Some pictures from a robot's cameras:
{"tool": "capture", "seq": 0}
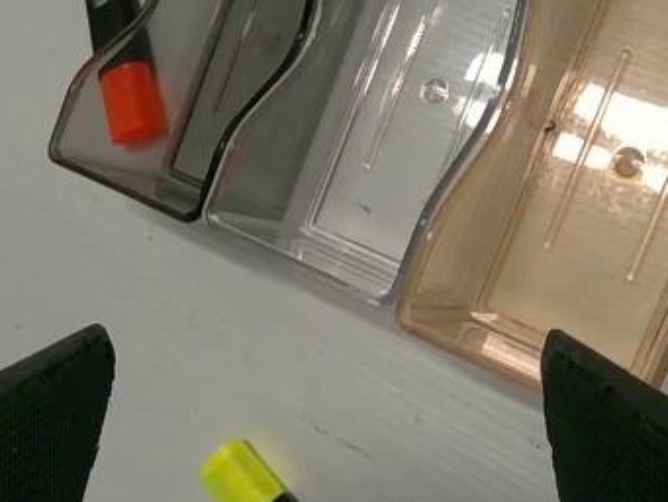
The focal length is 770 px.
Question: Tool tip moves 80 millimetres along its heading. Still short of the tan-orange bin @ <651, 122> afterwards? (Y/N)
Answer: Y

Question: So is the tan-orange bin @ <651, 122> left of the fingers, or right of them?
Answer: Right

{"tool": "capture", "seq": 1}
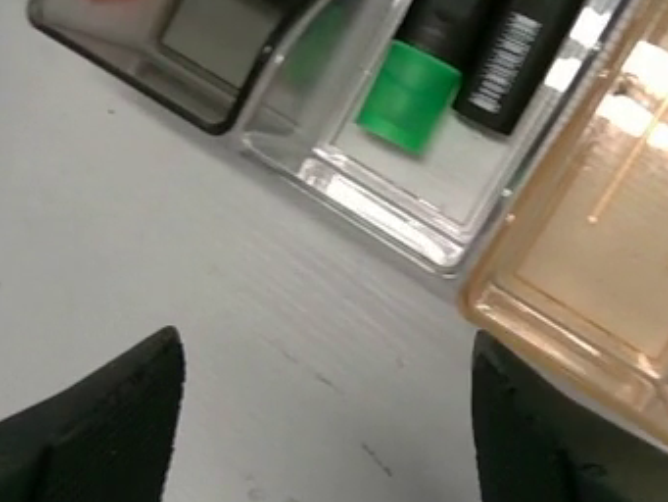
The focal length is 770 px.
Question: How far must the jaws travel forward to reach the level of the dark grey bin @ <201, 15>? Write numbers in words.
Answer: One hundred seventy-nine millimetres

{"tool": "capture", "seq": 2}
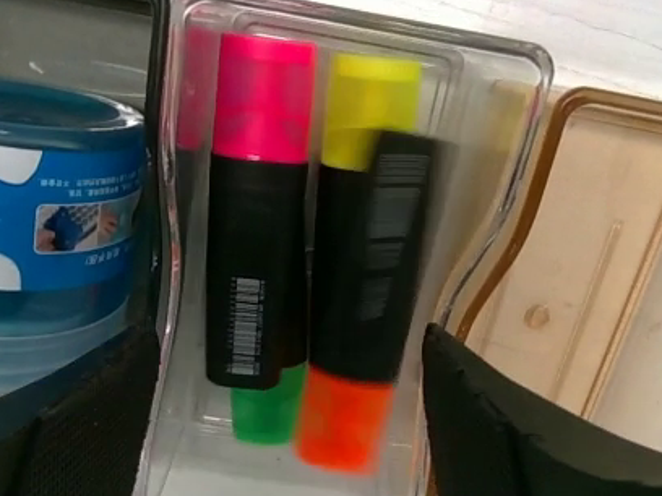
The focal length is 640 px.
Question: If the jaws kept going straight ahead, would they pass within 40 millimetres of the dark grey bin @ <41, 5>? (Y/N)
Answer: N

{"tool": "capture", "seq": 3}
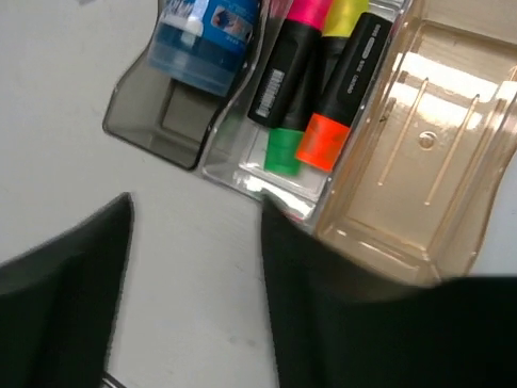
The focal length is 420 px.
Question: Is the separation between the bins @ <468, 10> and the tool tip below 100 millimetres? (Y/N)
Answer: N

